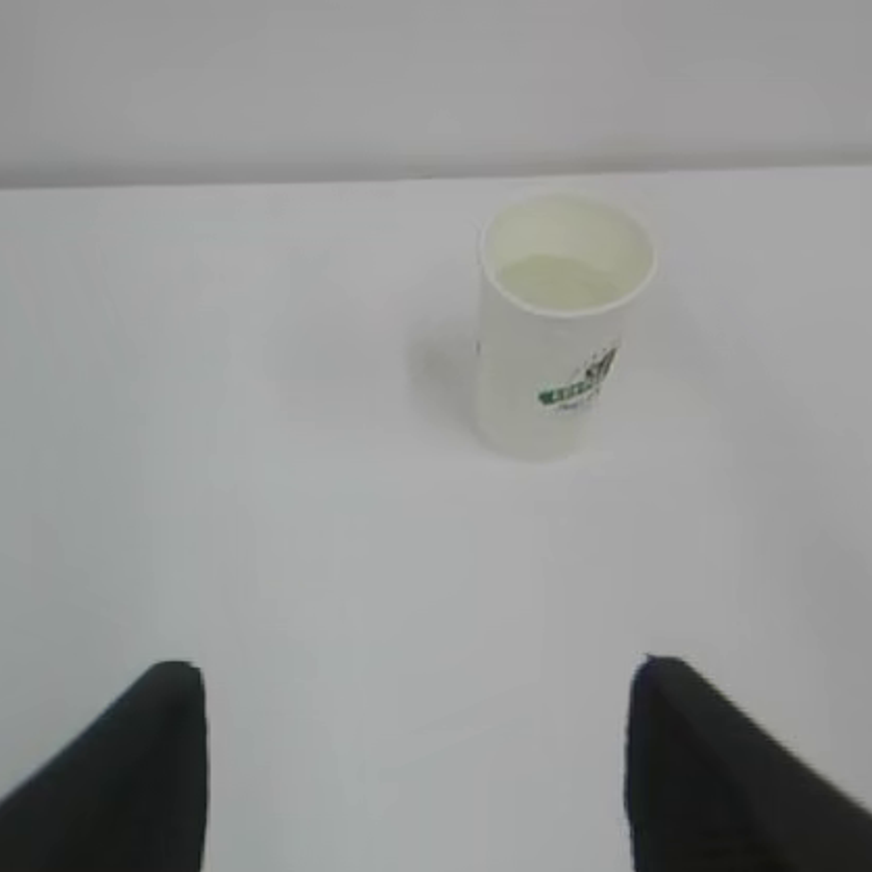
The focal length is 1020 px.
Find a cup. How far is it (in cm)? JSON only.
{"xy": [568, 259], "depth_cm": 48.7}
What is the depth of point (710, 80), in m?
0.678
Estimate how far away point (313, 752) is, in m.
0.407
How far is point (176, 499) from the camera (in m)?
0.483
